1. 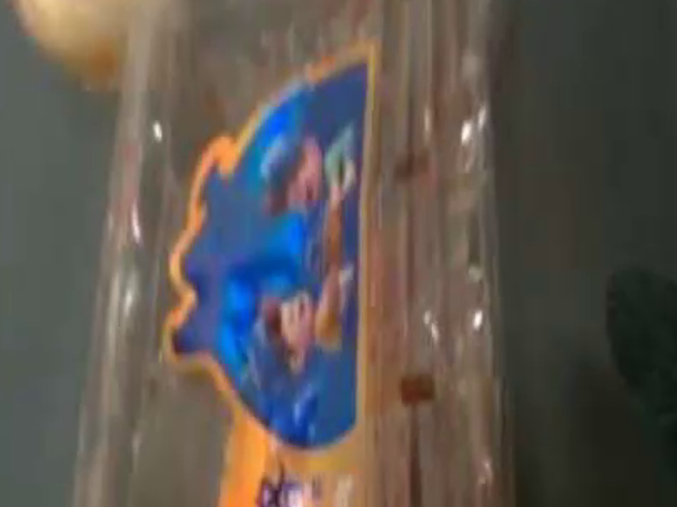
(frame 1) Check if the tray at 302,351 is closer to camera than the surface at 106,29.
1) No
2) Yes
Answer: 2
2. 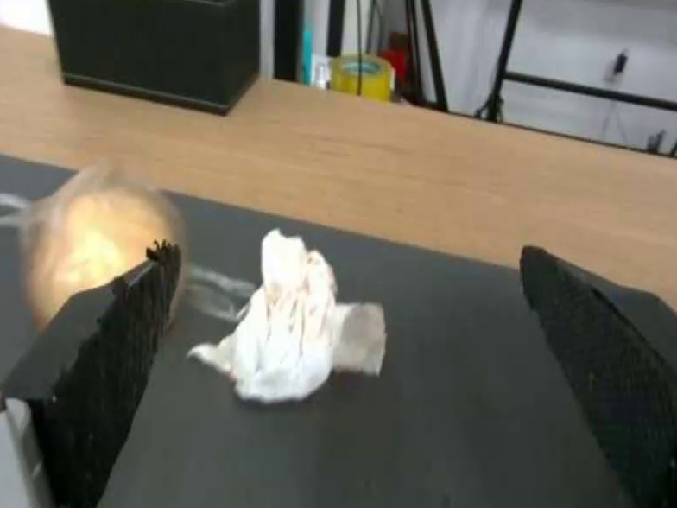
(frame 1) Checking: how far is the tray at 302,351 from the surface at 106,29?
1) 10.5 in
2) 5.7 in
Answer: 2
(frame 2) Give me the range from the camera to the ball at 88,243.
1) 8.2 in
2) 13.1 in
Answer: 1
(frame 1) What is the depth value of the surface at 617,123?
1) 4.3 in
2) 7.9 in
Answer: 2
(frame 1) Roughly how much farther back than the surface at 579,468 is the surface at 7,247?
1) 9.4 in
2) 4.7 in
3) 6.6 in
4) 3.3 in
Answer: 2
